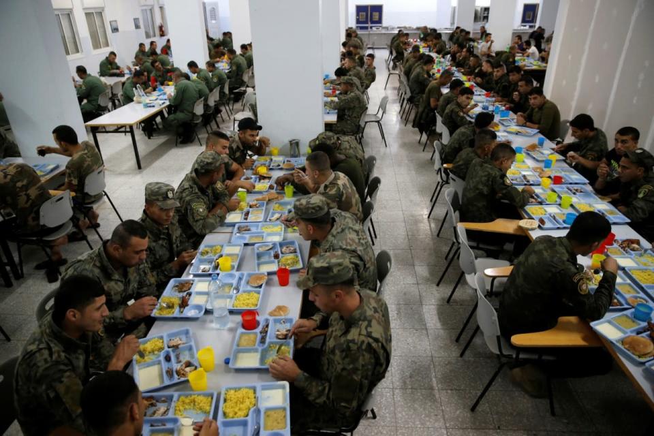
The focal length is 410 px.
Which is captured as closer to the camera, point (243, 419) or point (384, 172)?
point (243, 419)

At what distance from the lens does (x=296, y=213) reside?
11.0 feet

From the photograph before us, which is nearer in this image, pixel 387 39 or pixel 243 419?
pixel 243 419

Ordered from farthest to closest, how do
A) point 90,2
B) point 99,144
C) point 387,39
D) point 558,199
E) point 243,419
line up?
point 387,39
point 90,2
point 99,144
point 558,199
point 243,419

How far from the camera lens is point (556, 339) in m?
2.91

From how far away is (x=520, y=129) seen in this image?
670 cm

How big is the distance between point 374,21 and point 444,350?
827 inches

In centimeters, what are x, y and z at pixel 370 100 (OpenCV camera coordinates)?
(134, -358, 1260)

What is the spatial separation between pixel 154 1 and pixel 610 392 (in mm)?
21163

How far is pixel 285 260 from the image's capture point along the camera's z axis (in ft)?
11.8

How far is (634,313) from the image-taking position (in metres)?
2.93

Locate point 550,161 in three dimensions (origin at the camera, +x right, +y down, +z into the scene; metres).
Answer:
(2.87, -0.72, 5.33)

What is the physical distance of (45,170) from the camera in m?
5.78

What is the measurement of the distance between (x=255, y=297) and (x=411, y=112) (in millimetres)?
9718

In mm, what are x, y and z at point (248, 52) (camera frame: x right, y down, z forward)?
(-2633, -5528, 13859)

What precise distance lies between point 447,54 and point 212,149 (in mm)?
12285

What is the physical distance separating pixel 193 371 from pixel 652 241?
5037mm

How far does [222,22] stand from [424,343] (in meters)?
22.7

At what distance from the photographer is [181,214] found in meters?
4.18

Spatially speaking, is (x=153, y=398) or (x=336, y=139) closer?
(x=153, y=398)

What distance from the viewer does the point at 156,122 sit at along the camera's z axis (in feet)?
35.2

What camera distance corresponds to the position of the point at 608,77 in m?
7.04

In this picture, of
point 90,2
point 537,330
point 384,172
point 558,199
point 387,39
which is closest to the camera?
point 537,330
